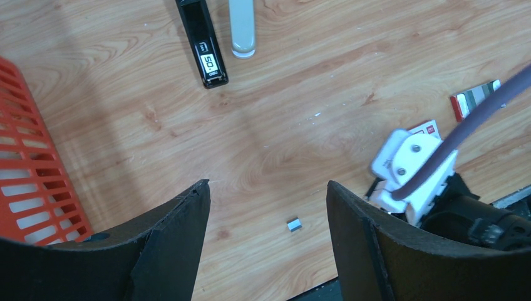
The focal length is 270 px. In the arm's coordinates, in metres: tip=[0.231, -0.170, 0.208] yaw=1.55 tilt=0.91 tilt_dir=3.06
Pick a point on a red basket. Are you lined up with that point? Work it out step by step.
Red basket: pixel (43, 217)
Where the gripper would land if lowered vertically: (255, 169)
Gap right in the image ≈ -0.203 m
Gap up in the image ≈ -0.044 m
Image right, in the arm's axes = (cos(yaw), sin(yaw)) = (cos(1.55), sin(1.55)) = (0.021, 1.000)
Image up, in the arm's axes = (-sin(yaw), cos(yaw)) = (-1.000, 0.021)
Move = gap right · image right + gap up · image up = -0.203 · (0.021, 1.000) + (-0.044) · (-1.000, 0.021) = (0.040, -0.204) m
New position = tip + move = (0.231, -0.170) + (0.040, -0.204) = (0.271, -0.374) m
Length of the move = √(0.040² + (-0.204)²) = 0.208 m
Lined up (within 0.02 m)? 0.208 ≥ 0.02, so no
